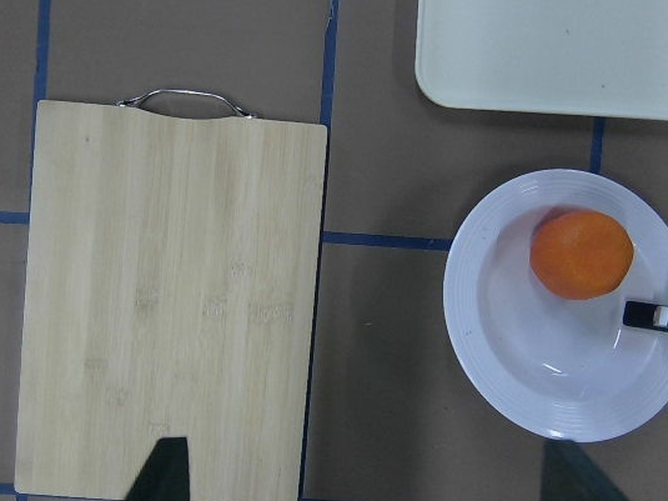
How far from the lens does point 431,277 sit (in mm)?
517

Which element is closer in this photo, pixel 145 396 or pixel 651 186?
pixel 145 396

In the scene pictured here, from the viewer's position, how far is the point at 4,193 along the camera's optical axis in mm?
484

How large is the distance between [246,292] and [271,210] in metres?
0.07

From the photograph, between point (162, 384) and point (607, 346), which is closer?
point (162, 384)

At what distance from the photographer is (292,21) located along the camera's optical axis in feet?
1.62

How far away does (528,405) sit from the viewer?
0.51 m

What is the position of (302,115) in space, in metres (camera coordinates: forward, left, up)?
(0.499, 0.027, 0.117)

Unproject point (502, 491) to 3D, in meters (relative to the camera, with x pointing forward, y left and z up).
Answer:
(0.533, -0.154, -0.220)

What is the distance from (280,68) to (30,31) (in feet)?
0.70

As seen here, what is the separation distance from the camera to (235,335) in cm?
49.2

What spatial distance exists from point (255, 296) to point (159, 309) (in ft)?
0.27

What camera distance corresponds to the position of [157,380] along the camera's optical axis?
1.605 ft

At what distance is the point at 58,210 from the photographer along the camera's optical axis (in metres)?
0.48

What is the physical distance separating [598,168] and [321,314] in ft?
0.92

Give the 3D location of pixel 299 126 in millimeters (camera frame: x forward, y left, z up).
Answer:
(489, 30, 105)

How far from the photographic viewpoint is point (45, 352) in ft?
1.58

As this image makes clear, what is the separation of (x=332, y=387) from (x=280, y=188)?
18.3 centimetres

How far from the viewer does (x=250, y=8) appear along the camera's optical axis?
0.49m

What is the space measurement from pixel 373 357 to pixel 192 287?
0.17 meters

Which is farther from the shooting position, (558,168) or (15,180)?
(558,168)
